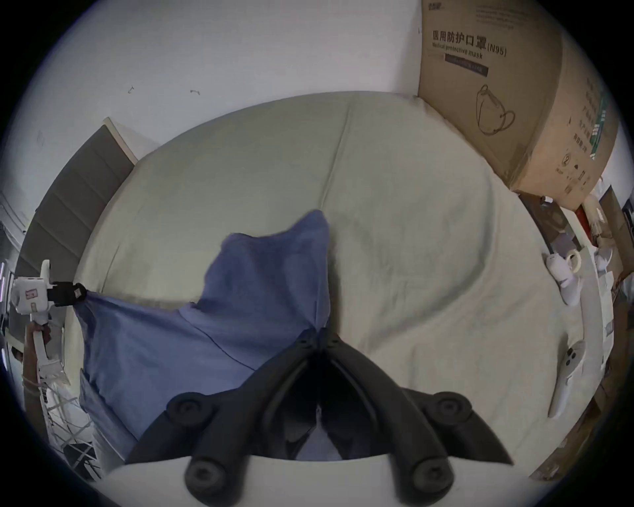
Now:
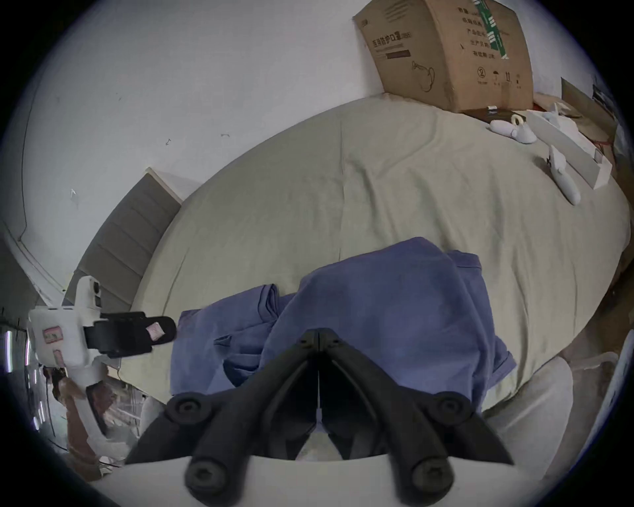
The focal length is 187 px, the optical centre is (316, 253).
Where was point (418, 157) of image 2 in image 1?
[442, 316]
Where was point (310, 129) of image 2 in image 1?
[297, 117]
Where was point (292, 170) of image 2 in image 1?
[231, 213]
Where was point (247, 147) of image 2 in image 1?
[219, 112]
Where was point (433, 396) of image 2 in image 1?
on the gripper
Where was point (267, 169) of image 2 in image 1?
[210, 179]
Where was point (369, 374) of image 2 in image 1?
on the gripper
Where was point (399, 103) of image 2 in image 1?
[436, 125]
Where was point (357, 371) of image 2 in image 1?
on the gripper
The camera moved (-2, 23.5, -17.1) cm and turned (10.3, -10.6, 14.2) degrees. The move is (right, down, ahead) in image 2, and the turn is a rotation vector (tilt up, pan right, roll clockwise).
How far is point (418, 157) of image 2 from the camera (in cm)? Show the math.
In image 1: (442, 316)
Lens distortion: too large to triangulate
Estimated depth ≈ 29.2 cm
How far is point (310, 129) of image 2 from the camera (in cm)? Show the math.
In image 1: (297, 117)
Lens distortion: too large to triangulate
Estimated depth ≈ 65.9 cm
